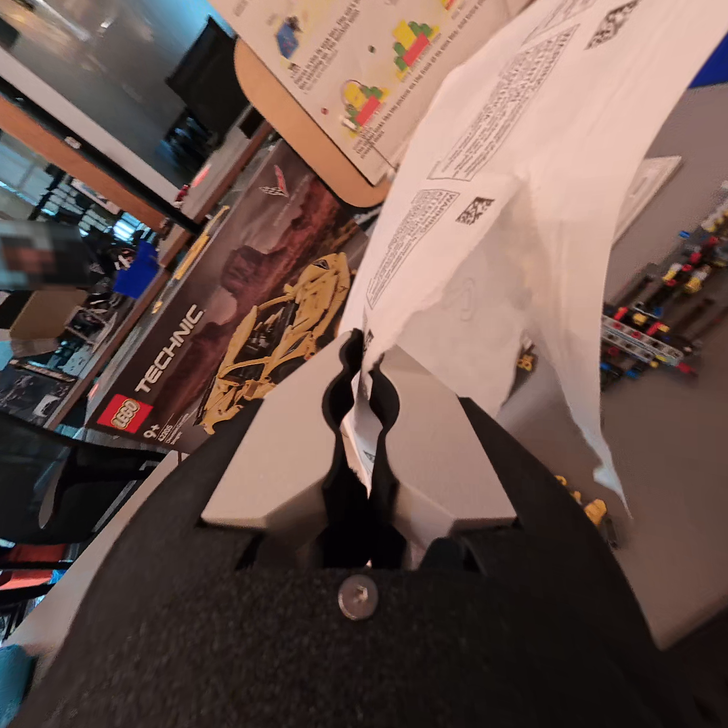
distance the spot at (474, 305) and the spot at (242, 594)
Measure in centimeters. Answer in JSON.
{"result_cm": 13.7}
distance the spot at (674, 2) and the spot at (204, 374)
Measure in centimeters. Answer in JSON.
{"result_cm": 43.2}
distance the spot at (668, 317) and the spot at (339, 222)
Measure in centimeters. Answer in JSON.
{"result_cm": 36.0}
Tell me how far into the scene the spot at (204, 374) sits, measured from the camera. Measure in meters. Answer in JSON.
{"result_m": 0.401}
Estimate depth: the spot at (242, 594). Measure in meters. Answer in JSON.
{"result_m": 0.049}
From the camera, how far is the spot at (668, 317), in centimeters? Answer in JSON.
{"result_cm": 28.8}
